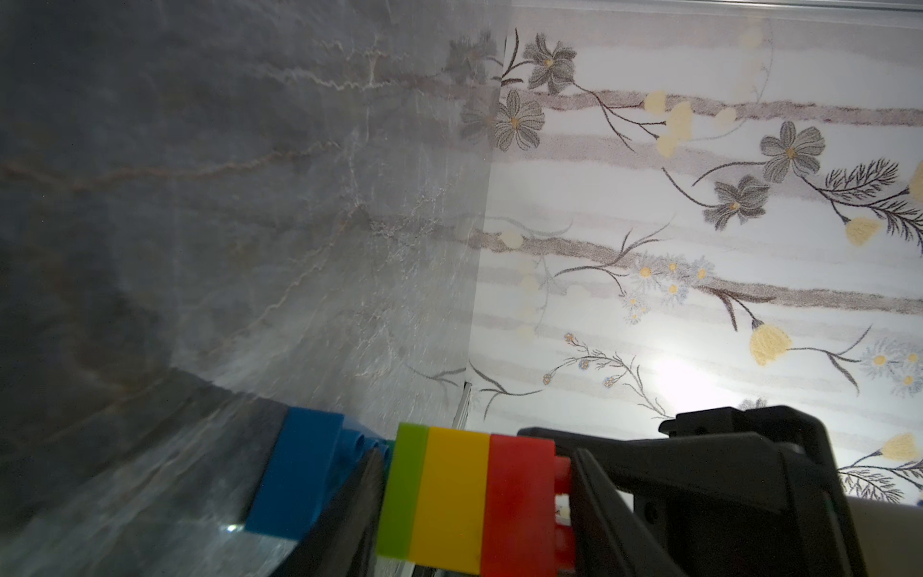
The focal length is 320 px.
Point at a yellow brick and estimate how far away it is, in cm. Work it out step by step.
Position in the image: (453, 483)
Opposite edges: (418, 495), (484, 504)
Span in the image = √((484 - 418)² + (504 - 495)²) = 67 px
True span ≈ 1.8 cm
Distance from the camera = focal length · true span / span in the image = 320 · 1.8 / 67 = 8.6 cm
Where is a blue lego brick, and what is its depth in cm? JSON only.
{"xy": [322, 443], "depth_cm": 10.0}
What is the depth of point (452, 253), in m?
0.339
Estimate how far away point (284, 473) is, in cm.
9.7
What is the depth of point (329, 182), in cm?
11.0
